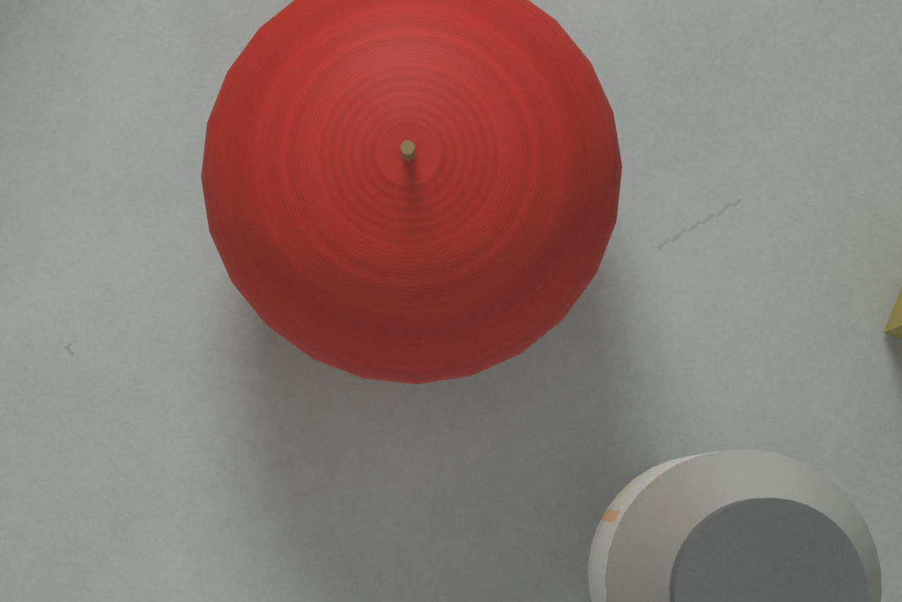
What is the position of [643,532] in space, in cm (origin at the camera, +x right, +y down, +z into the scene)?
(3.2, 3.9, 52.0)

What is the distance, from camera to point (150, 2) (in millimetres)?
636

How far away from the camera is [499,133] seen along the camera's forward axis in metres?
0.562

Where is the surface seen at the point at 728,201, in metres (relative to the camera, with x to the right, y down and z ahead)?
(0.057, -0.020, 0.633)

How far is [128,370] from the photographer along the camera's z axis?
2.072 ft

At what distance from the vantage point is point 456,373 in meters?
0.587

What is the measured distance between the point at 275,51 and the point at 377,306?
5.1 centimetres

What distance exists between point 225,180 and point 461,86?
0.160 ft

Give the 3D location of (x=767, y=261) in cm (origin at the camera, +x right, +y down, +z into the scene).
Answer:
(6.4, -0.8, 63.2)

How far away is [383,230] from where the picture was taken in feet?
1.839

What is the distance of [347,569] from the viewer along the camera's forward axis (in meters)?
0.629

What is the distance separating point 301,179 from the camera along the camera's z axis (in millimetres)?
563

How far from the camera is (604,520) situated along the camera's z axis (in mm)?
599

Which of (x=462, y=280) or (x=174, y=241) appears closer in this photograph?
(x=462, y=280)

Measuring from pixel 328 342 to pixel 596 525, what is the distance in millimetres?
77

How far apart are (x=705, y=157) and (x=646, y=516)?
131mm

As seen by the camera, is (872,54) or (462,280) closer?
(462,280)

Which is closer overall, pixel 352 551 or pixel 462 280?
pixel 462 280

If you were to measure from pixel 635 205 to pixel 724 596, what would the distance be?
0.163 meters

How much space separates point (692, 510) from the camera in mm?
510

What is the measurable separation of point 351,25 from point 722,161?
0.100 meters
